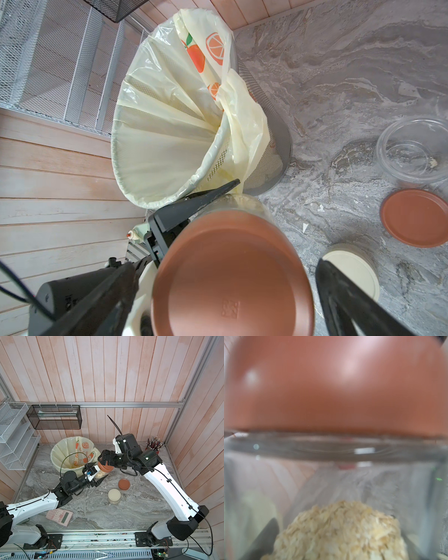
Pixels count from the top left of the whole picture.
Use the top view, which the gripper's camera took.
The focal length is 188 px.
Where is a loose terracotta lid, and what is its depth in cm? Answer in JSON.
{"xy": [418, 218], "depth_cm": 28.7}
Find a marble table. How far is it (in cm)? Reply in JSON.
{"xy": [406, 58], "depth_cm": 33.4}
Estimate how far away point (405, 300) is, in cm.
29.4
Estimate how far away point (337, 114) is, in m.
0.386
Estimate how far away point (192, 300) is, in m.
0.087
